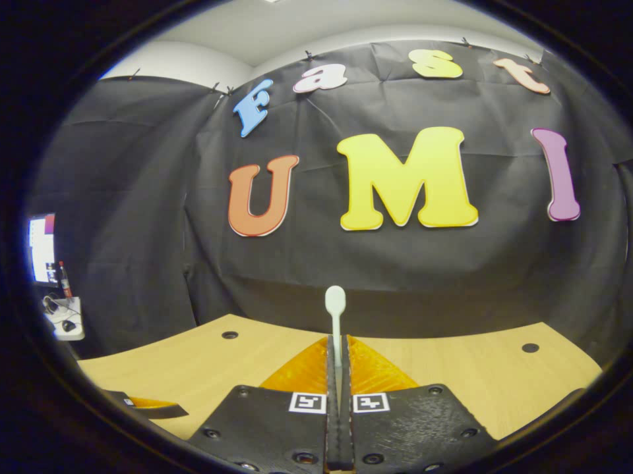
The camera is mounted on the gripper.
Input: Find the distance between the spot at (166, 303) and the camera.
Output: ~78.2 centimetres
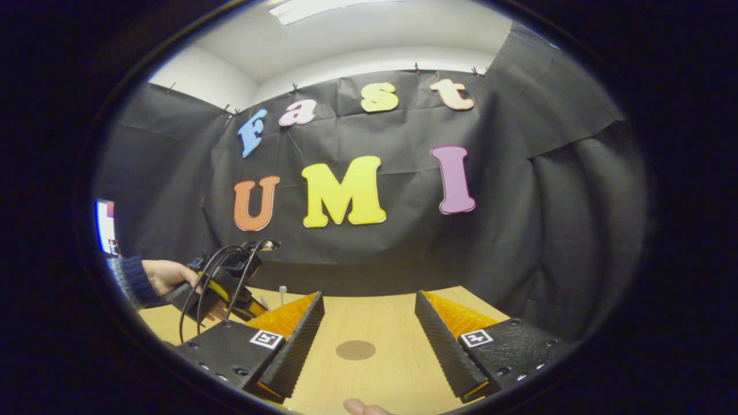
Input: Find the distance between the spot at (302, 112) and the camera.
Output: ~88.7 centimetres
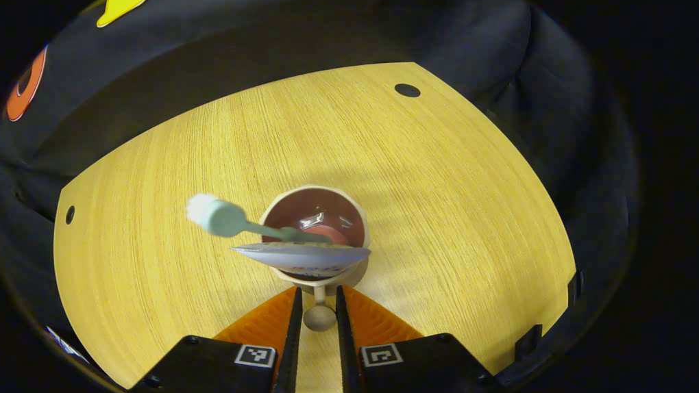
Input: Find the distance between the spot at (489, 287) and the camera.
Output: ~27.0 centimetres
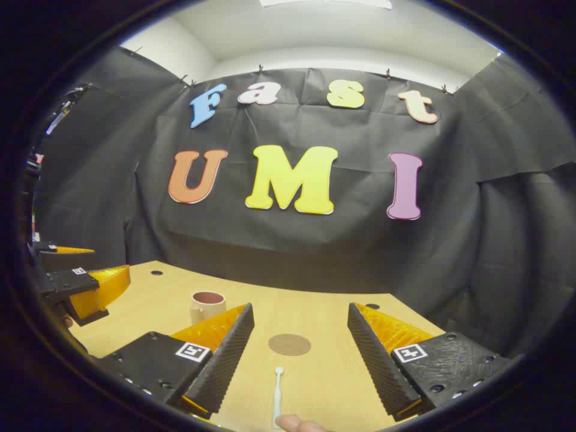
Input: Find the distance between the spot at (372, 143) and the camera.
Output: ~72.2 centimetres
